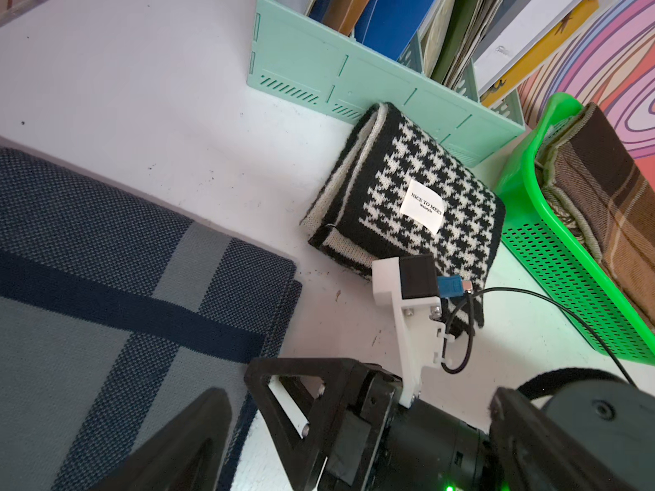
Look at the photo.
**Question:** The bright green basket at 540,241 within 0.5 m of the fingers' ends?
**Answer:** Yes.

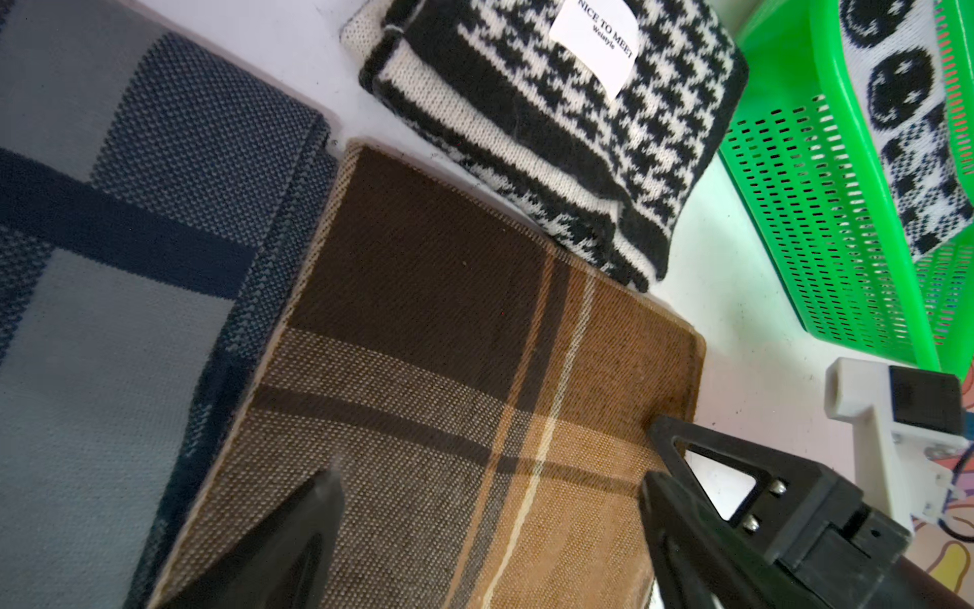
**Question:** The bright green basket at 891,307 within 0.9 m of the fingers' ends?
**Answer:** Yes.

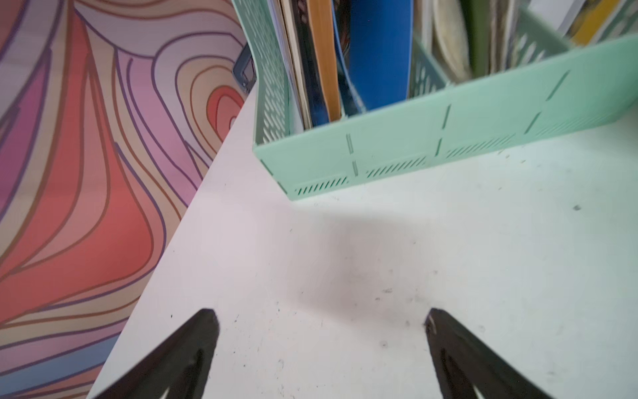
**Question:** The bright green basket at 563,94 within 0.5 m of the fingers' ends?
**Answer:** Yes.

